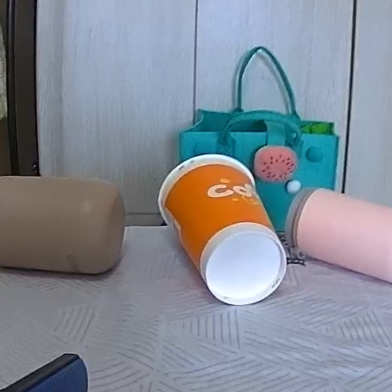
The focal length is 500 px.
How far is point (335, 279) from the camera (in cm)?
40.6
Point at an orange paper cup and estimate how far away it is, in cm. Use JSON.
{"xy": [222, 227], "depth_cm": 34.6}
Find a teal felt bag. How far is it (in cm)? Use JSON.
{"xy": [263, 156], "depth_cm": 89.0}
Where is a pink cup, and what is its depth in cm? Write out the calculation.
Location: (357, 234)
Endpoints: (346, 269), (366, 202)
Apparent size = sqrt((366 - 346)^2 + (269 - 202)^2) = 70 px
Actual size ≈ 5.9 cm
Distance from the camera = focal length * actual size / apparent size = 500 * 5.9 / 70 = 42.1 cm
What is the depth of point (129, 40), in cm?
99.0
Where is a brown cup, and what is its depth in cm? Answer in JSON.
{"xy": [53, 225], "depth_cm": 35.6}
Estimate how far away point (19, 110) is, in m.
1.019
